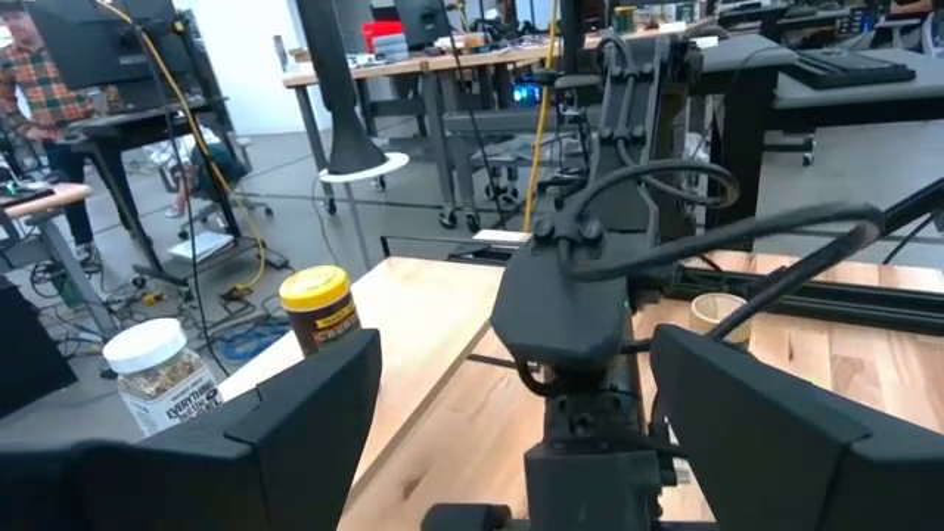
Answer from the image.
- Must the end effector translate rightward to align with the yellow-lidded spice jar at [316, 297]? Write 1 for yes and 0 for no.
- 0
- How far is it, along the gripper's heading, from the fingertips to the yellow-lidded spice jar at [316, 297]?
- ~20.9 centimeters
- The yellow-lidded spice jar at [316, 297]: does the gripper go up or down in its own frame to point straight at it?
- down
